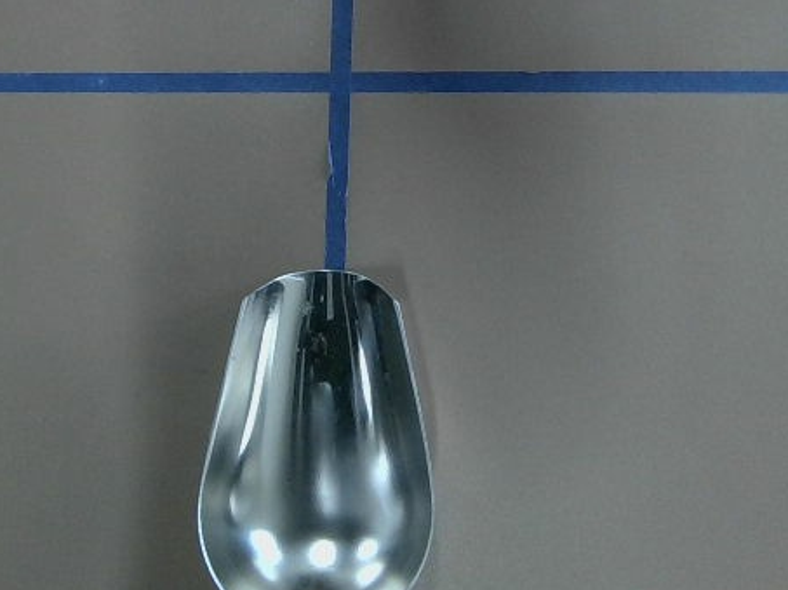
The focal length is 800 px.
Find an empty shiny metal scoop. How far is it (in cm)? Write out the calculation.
Location: (315, 460)
Opposite edges: (211, 439), (425, 439)
Size in pixels = 425 − 211 = 214 px
Real size ≈ 9.2 cm
Distance = focal length × real size / size in pixels = 800 × 9.2 / 214 = 34.4 cm
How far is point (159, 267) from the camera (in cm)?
38.5
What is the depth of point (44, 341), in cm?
38.8
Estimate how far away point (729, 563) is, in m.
0.35
